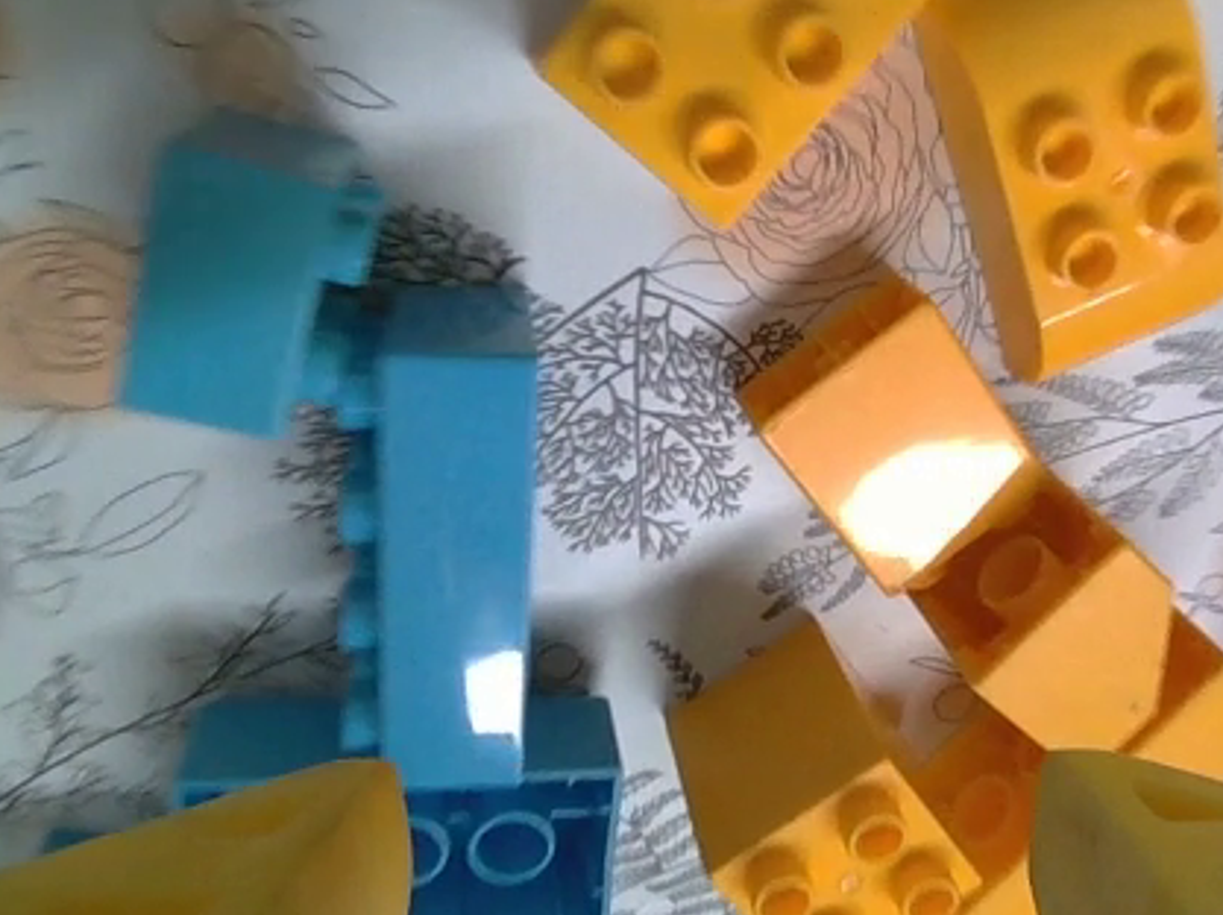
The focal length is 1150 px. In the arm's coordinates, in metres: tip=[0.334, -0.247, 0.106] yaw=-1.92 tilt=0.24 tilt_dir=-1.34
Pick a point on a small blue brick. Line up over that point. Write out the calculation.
Small blue brick: pixel (458, 370)
Spot straight below the gripper: (599, 436)
Error right in the image ≈ -0.019 m
Error up in the image ≈ 0.023 m
Image right, in the arm's axes = (cos(yaw), sin(yaw)) = (cos(-1.92), sin(-1.92)) = (-0.342, -0.940)
Image up, in the arm's axes = (-sin(yaw), cos(yaw)) = (0.940, -0.342)
Move = error right × image right + error up × image up = -0.019 × (-0.342, -0.940) + 0.023 × (0.940, -0.342) = (0.028, 0.010) m
New position = tip + move = (0.334, -0.247) + (0.028, 0.010) = (0.362, -0.237) m
Distance to move = √(0.028² + 0.010²) = 0.030 m
Lined up already (within 0.02 m)? 0.030 ≥ 0.02, so no
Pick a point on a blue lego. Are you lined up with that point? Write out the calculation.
Blue lego: pixel (262, 209)
Spot straight below the gripper: (599, 436)
Error right in the image ≈ -0.039 m
Error up in the image ≈ 0.043 m
Image right, in the arm's axes = (cos(yaw), sin(yaw)) = (cos(-1.92), sin(-1.92)) = (-0.342, -0.940)
Image up, in the arm's axes = (-sin(yaw), cos(yaw)) = (0.940, -0.342)
Move = error right × image right + error up × image up = -0.039 × (-0.342, -0.940) + 0.043 × (0.940, -0.342) = (0.054, 0.022) m
New position = tip + move = (0.334, -0.247) + (0.054, 0.022) = (0.388, -0.225) m
Distance to move = √(0.054² + 0.022²) = 0.058 m
Lined up (within 0.02 m)? 0.058 ≥ 0.02, so no
